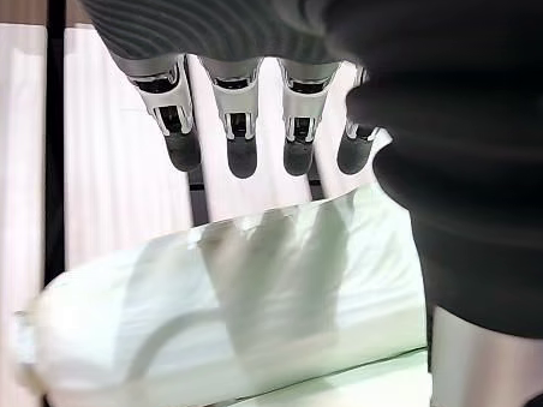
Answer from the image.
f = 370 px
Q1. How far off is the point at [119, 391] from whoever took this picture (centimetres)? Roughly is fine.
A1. 13 cm.

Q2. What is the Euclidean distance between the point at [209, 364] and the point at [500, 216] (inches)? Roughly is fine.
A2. 5 in.

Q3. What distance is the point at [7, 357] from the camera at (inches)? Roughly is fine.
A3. 7 in.

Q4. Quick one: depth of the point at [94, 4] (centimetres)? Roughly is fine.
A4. 8 cm.

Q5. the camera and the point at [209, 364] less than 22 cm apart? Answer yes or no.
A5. Yes.

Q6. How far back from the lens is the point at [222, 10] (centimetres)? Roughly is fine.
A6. 7 cm.

